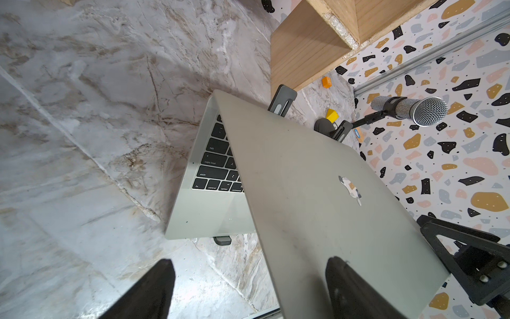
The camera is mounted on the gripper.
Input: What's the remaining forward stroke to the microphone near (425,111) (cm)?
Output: Roughly 28.3 cm ahead of the tips.
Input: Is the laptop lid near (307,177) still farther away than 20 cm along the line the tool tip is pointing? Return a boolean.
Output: false
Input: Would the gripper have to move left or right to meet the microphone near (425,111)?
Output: I'm going with right.
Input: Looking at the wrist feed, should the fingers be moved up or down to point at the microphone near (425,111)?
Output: Looks like up.
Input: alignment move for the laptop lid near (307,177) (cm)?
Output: About 5.3 cm to the right and 0.1 cm up.
